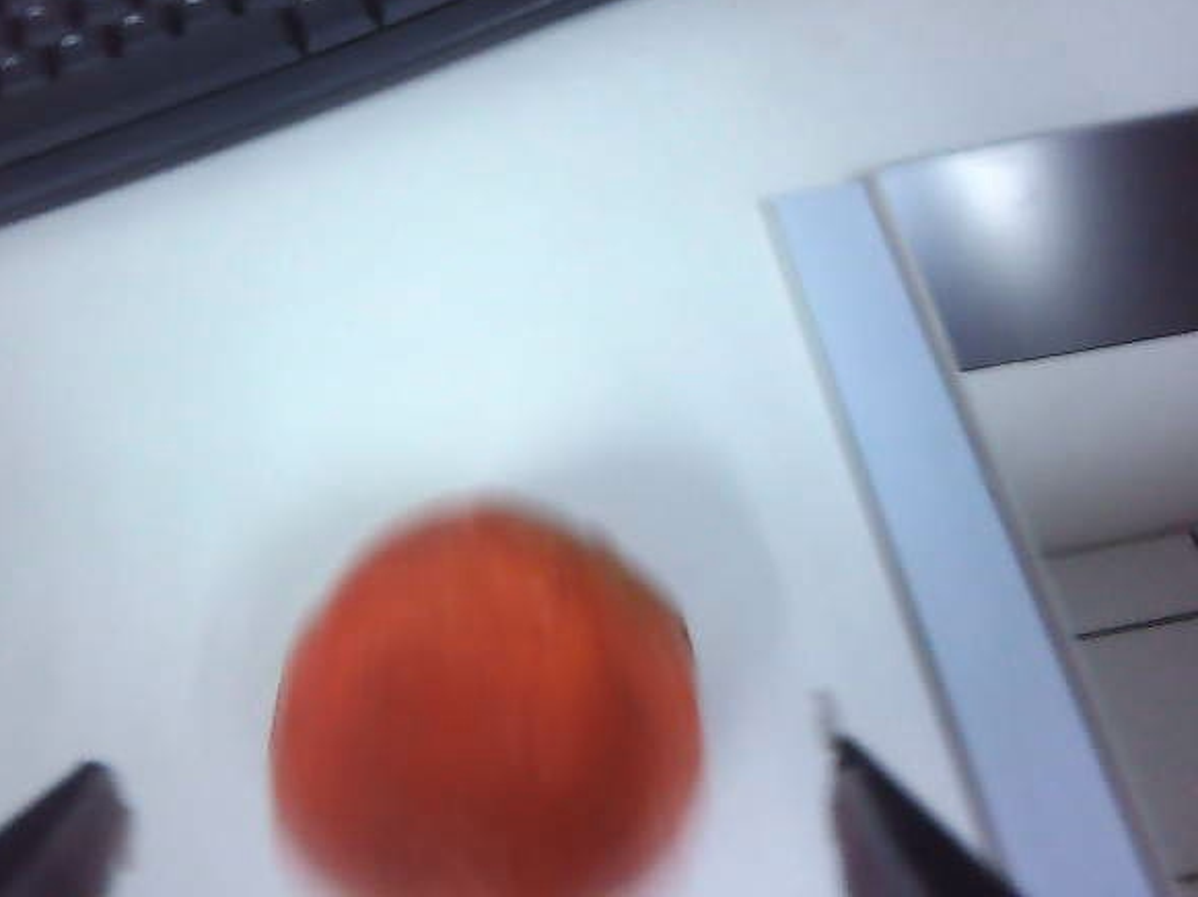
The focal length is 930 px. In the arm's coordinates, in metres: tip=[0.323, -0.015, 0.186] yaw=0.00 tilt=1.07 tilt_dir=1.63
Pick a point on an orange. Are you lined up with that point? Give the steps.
Orange: at (488, 692)
Where the gripper would land, going straight down: (524, 843)
Error right in the picture ≈ -0.005 m
Error up in the picture ≈ 0.021 m
Picture right, in the arm's axes = (cos(yaw), sin(yaw)) = (cos(0.00), sin(0.00)) = (1.000, 0.000)
Picture up, in the arm's axes = (-sin(yaw), cos(yaw)) = (0.000, 1.000)
Move = error right * picture right + error up * picture up = -0.005 * (1.000, 0.000) + 0.021 * (0.000, 1.000) = (-0.005, 0.021) m
Target = tip + move = (0.323, -0.015) + (-0.005, 0.021) = (0.318, 0.006) m
Length of the move = sqrt((-0.005)^2 + 0.021^2) = 0.022 m
Lined up (within 0.02 m)? 0.022 >= 0.02, so no
